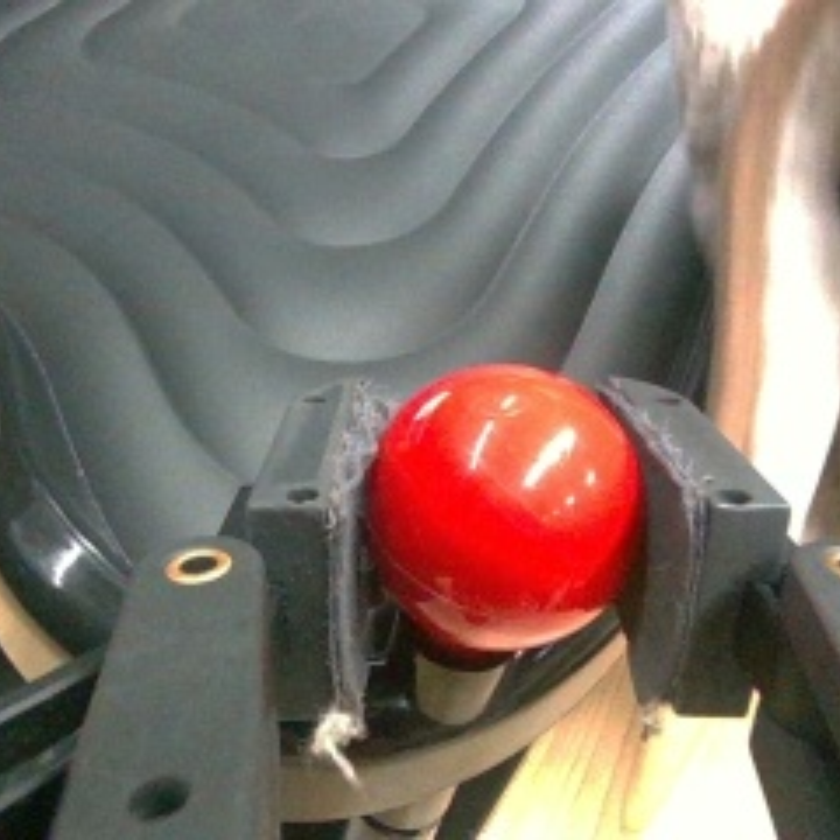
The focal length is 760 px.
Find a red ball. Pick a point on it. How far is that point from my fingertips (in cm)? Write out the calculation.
Where the fingertips would meet: pixel (478, 471), depth ≈ 11.4 cm
Red ball: pixel (505, 505), depth ≈ 8.0 cm
Forward = object depth − fingertip depth = 8.0 − 11.4 = -3.4 cm
Right of the fingertips ≈ 0.0 cm
Down from the fingertips ≈ 0.1 cm
Straight-line distance = √(forward² + right² + down²) = √((-3.4)² + 0.0² + 0.1²) = 3.4 cm
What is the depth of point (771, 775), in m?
0.072
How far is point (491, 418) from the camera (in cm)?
8.6
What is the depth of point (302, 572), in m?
0.076
